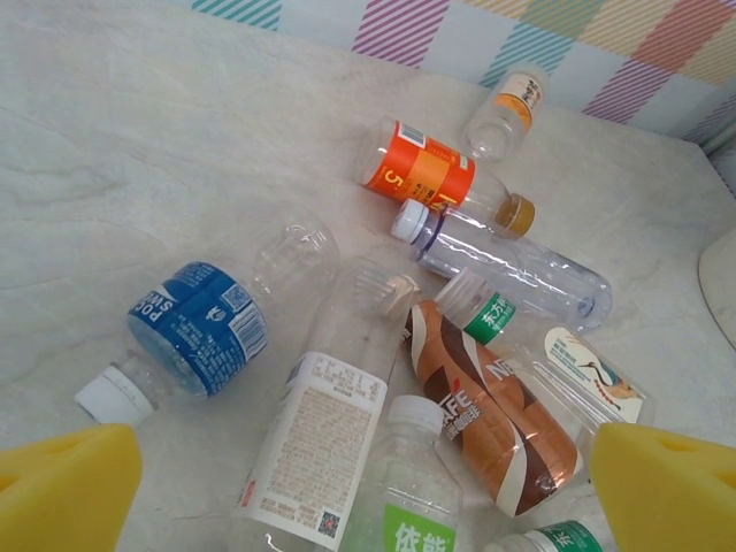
Sorting the white-labelled bottle @ <322, 424> and the blue-labelled bottle @ <197, 327> by pixel x in descending order, which comes first, the white-labelled bottle @ <322, 424> or the blue-labelled bottle @ <197, 327>?
A: the blue-labelled bottle
B: the white-labelled bottle
B

Suppose the blue-labelled bottle @ <197, 327> gets towed away from the white-labelled bottle @ <322, 424>. Which side of the blue-labelled bottle @ <197, 327> is at the front, right or left?
A: right
B: left
B

